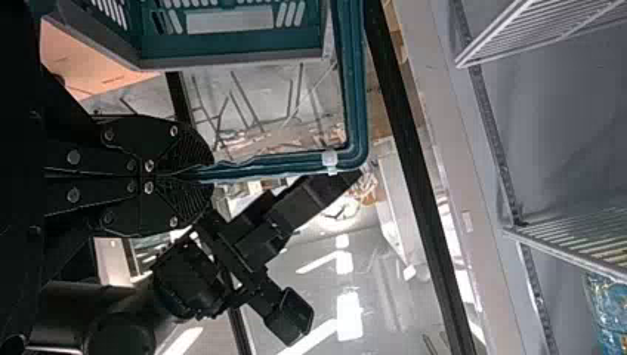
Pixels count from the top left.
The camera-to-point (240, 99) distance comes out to 77.4 cm.
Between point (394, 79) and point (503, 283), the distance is 39.9 cm.
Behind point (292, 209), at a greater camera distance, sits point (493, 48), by 19.7 cm.
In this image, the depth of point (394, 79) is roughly 57.7 cm.
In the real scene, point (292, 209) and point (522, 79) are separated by 48.5 cm, point to point.
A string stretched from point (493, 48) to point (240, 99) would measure 53.6 cm.
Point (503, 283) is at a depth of 53.7 cm.
